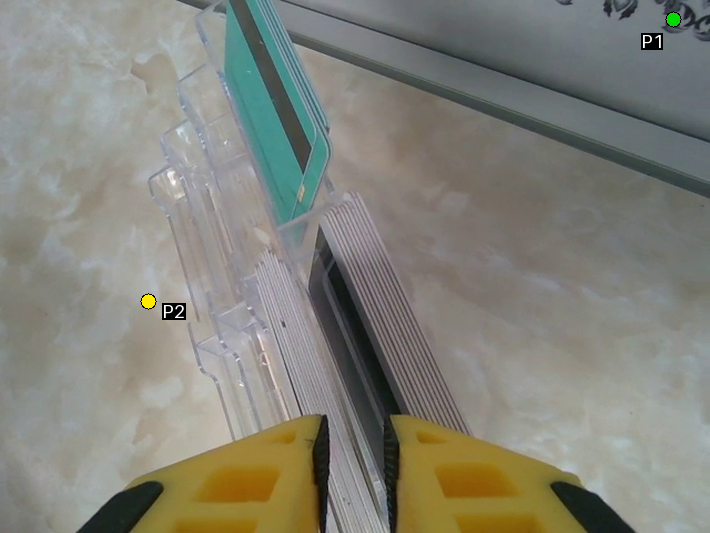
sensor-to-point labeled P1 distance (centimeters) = 17.9
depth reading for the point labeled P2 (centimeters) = 25.4
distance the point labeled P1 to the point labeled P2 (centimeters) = 29.1
